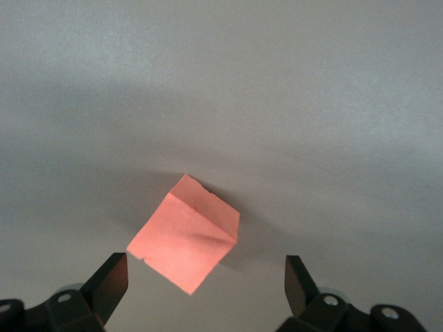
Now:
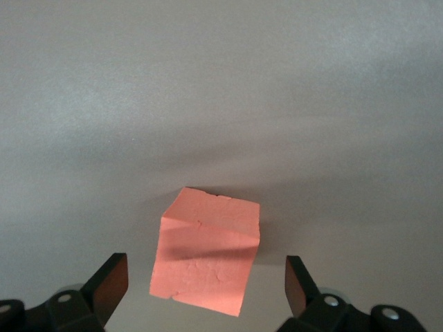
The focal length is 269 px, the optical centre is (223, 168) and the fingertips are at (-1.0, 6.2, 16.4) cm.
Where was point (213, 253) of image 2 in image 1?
[195, 237]
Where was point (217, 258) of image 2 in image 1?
[196, 242]
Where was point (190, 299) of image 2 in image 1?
[159, 266]
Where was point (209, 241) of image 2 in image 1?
[196, 226]
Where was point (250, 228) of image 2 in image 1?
[231, 230]
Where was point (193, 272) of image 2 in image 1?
[172, 246]
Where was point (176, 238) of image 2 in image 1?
[171, 213]
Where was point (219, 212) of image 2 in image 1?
[210, 207]
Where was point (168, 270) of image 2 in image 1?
[152, 237]
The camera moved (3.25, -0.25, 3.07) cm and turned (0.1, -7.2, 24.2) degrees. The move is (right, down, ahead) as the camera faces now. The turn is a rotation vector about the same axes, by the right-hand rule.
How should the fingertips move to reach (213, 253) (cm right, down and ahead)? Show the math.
In image 1: (195, 237)
Lens distortion: small
Corrected for the turn = (195, 237) rotated by (-0.1, 7.2, -24.2) degrees = (259, 236)
Disparity in x = 259 - 213 = 46 px
Pixels from centre = 259 - 223 = 36 px
Depth = (focal length * move right - pixels from centre * move ahead) / disparity = (269 * 3.25 - 36 * 3.07) / 46 = (874.25 - 110.52) / 46 = 763.73 / 46 = 16.6 cm
Right of the camera = (x - centre x) * depth / focal length = (213 - 223) * 16.6 / 269 = -0.6 cm
Down from the camera = (y - centre y) * depth / focal length = (253 - 168) * 16.6 / 269 = 5.2 cm
From the fingertips = (right, down, depth) - fingertips = (-0.6, 5.2, 16.6) - (-1.0, 6.2, 16.4) = (0.4, -1.0, 0.2) cm
If I closed now, would that point be between the fingertips? yes
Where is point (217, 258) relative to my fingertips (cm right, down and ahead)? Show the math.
In image 1: (196, 242)
Lens distortion: small
Corrected for the turn = (196, 242) rotated by (-0.1, 7.2, -24.2) degrees = (262, 240)
Disparity in x = 262 - 217 = 45 px
Pixels from centre = 262 - 223 = 39 px
Depth = (focal length * move right - pixels from centre * move ahead) / disparity = (269 * 3.25 - 39 * 3.07) / 45 = (874.25 - 119.73) / 45 = 754.52 / 45 = 16.8 cm
Right of the camera = (x - centre x) * depth / focal length = (217 - 223) * 16.8 / 269 = -0.4 cm
Down from the camera = (y - centre y) * depth / focal length = (258 - 168) * 16.8 / 269 = 5.6 cm
From the fingertips = (right, down, depth) - fingertips = (-0.4, 5.6, 16.8) - (-1.0, 6.2, 16.4) = (0.6, -0.6, 0.4) cm
If I closed now, would that point be between the fingertips? yes
